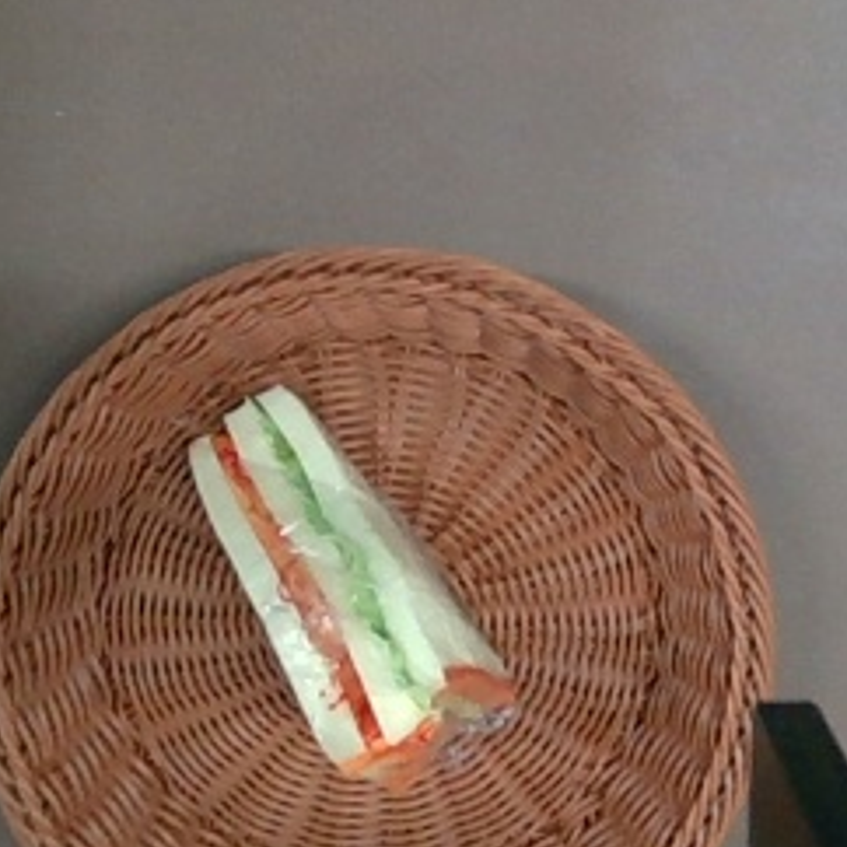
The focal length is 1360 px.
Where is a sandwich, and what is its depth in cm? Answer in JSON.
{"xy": [397, 677], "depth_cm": 42.8}
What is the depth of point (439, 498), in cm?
53.3
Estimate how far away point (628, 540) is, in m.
0.538
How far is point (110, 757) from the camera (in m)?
0.526
